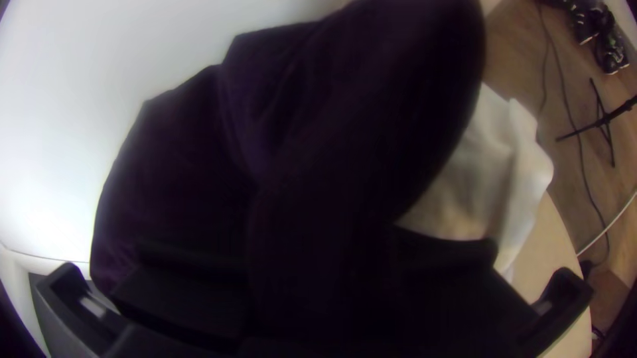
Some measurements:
Estimate the distance between the camera and the spot at column 171, row 69. Answer in mm. Format: JSON
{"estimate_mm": 361}
What's the depth to the spot at column 231, row 35, in mm? Format: JSON
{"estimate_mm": 385}
From the camera's point of view, is the spot at column 200, row 47 more than 600 mm away? Format: JSON
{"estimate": false}
Can you tell me which is farther away, the spot at column 180, row 45 or the spot at column 152, row 34? Format: JSON
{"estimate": "spot at column 180, row 45"}
How much is the distance from the spot at column 190, row 58 to the spot at column 171, row 69, in mm? Format: JSON
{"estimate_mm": 46}
need distance the spot at column 180, row 45 to the spot at column 152, row 34
Answer in mm. Format: JSON
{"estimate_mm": 63}
How far does the camera sit from the spot at column 190, row 58, in mm? Format: JSON
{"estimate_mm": 369}
What's the range from the camera to the spot at column 182, row 57, in mm? Format: JSON
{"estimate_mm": 356}
